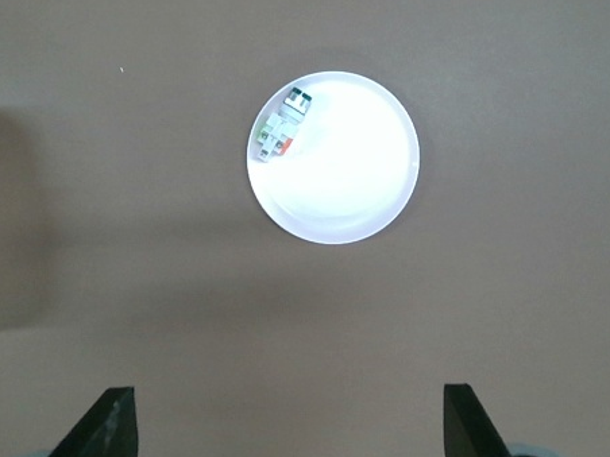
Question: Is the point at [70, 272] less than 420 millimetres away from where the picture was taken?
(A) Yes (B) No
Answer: B

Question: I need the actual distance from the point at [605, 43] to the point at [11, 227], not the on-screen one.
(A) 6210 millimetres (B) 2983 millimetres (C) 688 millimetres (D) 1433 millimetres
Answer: C

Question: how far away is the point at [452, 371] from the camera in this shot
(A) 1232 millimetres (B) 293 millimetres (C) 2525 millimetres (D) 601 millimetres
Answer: D

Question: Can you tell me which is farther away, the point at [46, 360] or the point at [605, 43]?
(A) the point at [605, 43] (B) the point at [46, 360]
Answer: B

